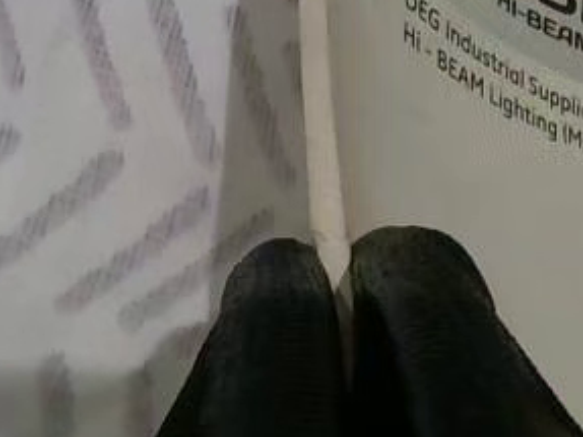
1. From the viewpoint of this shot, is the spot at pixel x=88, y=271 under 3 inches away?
No
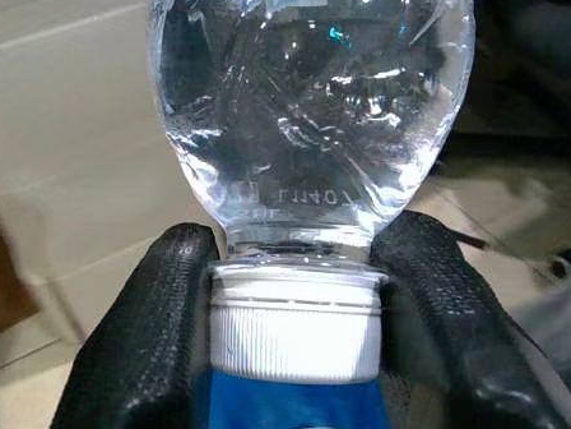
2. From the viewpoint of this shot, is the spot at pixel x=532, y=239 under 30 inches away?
No
